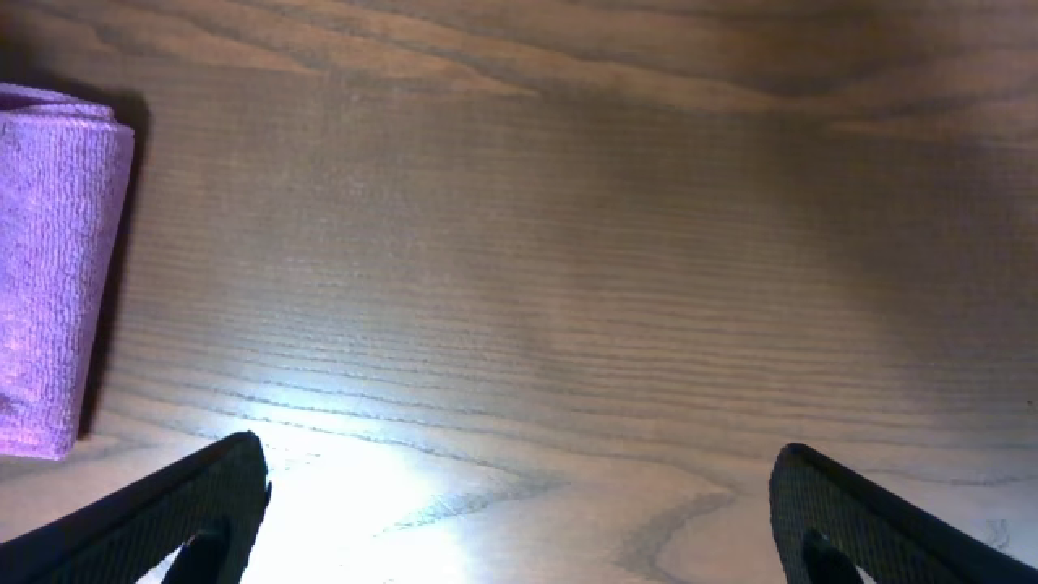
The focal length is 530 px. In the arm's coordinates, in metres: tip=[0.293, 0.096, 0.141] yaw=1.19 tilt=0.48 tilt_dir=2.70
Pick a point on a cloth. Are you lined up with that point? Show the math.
Cloth: pixel (67, 146)
Going straight down, the gripper lands at: (505, 382)
Gap right in the picture: about -0.184 m
Gap up in the picture: about 0.100 m
Picture right, in the arm's axes = (cos(yaw), sin(yaw)) = (cos(1.19), sin(1.19)) = (0.372, 0.928)
Picture up, in the arm's axes = (-sin(yaw), cos(yaw)) = (-0.928, 0.372)
Move = gap right * picture right + gap up * picture up = -0.184 * (0.372, 0.928) + 0.100 * (-0.928, 0.372) = (-0.161, -0.134) m
Goal = tip + move = (0.293, 0.096) + (-0.161, -0.134) = (0.132, -0.038) m
Length of the move = sqrt((-0.161)^2 + (-0.134)^2) = 0.209 m
Lined up (within 0.02 m)? 0.209 >= 0.02, so no
